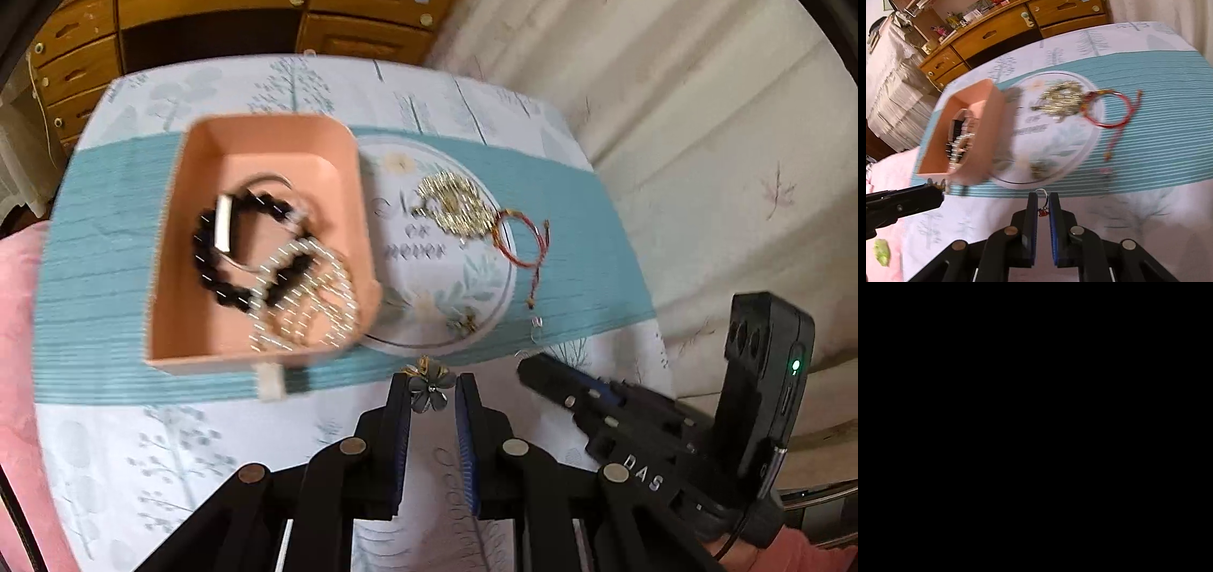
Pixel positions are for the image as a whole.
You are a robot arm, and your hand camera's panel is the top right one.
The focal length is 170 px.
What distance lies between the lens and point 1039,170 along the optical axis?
19.8 cm

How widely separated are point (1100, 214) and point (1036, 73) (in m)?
0.258

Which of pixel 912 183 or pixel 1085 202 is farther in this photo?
pixel 912 183

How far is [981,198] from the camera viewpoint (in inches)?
8.33

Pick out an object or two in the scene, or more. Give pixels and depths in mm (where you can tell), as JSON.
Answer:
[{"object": "wooden dresser", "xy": [1042, 20], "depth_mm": 675}, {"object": "green scrap", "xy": [881, 250]}, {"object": "pink cloth", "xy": [889, 178]}, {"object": "red charm", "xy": [1043, 213]}, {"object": "teal striped cloth", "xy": [1180, 128], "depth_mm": 147}]

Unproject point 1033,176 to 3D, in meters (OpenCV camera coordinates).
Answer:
(-0.007, 0.042, 0.196)

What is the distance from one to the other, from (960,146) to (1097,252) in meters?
0.245

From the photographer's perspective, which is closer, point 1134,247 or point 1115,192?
point 1134,247

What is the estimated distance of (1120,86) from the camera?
211 mm

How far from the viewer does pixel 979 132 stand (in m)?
0.215

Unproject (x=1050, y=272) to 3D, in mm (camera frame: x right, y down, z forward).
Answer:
(11, 130, 132)

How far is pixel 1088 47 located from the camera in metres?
0.285

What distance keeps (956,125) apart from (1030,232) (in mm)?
258

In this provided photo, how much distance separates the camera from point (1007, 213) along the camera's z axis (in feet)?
0.609

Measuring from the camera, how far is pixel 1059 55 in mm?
303

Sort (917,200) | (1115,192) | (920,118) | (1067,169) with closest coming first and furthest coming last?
1. (917,200)
2. (1115,192)
3. (1067,169)
4. (920,118)

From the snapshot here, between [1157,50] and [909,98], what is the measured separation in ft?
4.809

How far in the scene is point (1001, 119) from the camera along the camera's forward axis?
0.267m
